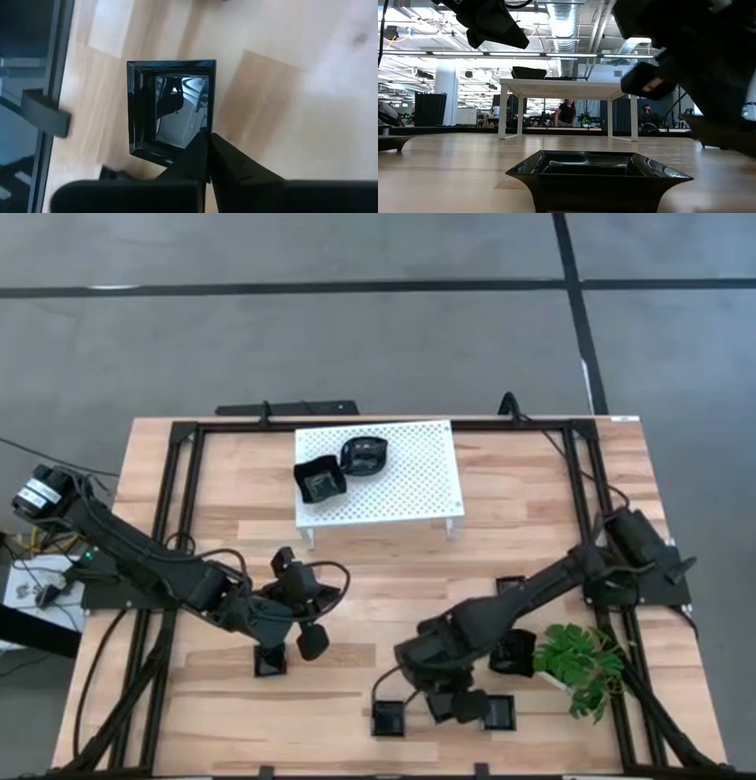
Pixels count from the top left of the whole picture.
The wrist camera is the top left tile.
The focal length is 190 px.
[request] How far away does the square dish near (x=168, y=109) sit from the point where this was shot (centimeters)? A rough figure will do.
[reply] 13 cm
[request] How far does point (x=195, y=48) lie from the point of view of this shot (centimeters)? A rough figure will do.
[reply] 13 cm
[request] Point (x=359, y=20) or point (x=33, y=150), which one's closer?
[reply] point (x=359, y=20)
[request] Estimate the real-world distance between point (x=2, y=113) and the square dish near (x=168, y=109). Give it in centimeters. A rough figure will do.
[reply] 21 cm
